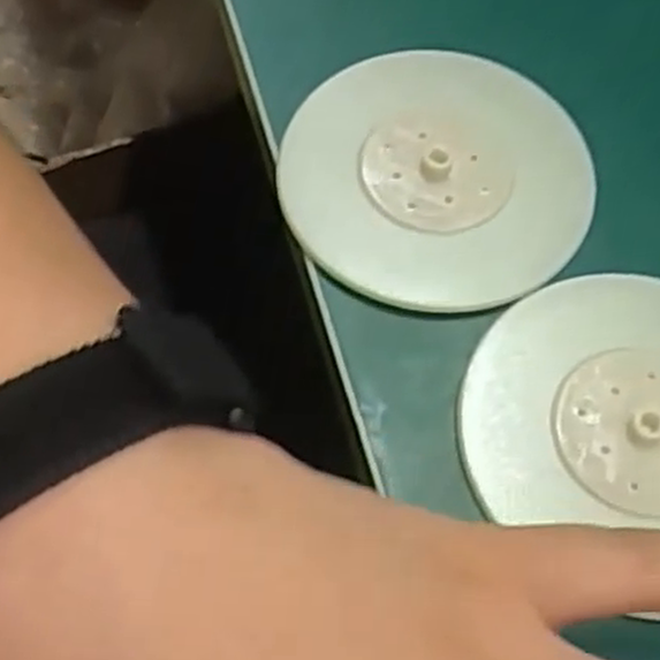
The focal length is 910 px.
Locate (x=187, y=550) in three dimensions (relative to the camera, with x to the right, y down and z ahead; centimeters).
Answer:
(-2.3, 3.5, 14.4)

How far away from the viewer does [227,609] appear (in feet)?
0.469

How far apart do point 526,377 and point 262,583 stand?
0.360 feet

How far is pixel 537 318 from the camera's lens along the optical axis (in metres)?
0.241

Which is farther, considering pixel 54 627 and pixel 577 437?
pixel 577 437

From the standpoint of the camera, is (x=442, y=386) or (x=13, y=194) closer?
(x=13, y=194)

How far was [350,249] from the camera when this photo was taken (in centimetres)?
25.0

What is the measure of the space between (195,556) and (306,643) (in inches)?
0.88

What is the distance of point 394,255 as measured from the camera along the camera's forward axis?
0.818 ft

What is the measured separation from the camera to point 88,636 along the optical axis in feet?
0.459

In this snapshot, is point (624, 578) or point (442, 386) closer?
point (624, 578)

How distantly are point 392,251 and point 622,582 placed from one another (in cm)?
11.0

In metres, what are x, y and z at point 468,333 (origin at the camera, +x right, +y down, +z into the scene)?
(0.036, 0.001, 0.241)

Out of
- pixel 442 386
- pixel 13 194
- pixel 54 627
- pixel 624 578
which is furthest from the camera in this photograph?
pixel 442 386

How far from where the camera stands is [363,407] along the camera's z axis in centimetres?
23.3

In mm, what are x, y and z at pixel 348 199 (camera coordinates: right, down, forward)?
(5, -36, 256)

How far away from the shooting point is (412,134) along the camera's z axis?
10.27 inches

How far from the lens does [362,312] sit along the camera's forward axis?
244 mm

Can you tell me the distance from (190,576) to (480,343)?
0.118m

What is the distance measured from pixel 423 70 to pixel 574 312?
86 millimetres

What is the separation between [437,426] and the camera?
23.0cm

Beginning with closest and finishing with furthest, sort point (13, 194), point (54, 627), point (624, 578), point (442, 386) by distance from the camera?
1. point (54, 627)
2. point (624, 578)
3. point (13, 194)
4. point (442, 386)

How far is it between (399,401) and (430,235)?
1.92 inches
